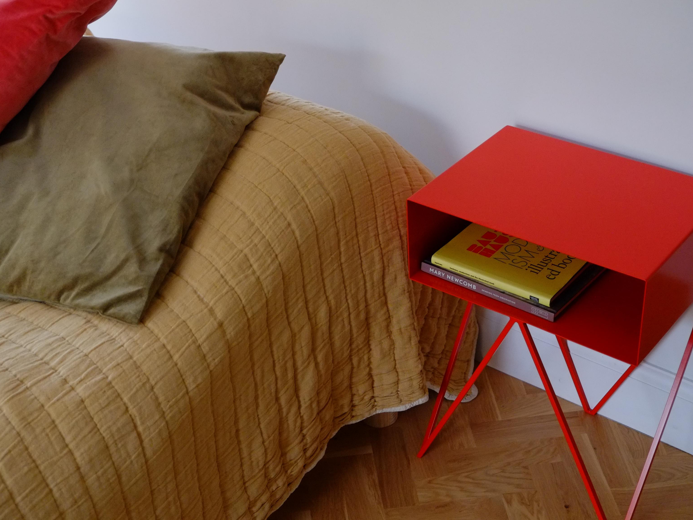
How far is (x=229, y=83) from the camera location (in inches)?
48.5

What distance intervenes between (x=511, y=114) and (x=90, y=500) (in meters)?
0.94

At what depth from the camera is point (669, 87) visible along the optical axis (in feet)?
3.62

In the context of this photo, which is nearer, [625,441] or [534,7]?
[534,7]

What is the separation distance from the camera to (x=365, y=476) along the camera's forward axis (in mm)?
1415

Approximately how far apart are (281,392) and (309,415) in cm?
9

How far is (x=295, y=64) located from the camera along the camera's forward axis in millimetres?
1587

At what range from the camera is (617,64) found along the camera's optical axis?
114 centimetres

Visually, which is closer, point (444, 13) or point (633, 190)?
point (633, 190)

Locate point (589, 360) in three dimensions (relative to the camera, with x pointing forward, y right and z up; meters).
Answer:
(1.44, 0.49, -0.20)

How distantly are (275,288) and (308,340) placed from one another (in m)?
0.13

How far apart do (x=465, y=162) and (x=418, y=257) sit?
0.18 meters

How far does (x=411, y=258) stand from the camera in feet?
3.85

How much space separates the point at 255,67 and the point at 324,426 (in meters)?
0.65

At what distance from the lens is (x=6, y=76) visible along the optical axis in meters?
1.14

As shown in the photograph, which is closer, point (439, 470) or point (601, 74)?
point (601, 74)

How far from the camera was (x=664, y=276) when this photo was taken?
955mm

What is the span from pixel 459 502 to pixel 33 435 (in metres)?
0.79

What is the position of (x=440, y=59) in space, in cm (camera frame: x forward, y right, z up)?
(134, 18, 38)

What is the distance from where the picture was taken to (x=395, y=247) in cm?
129

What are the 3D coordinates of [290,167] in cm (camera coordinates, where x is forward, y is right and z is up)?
(118, -9, 15)
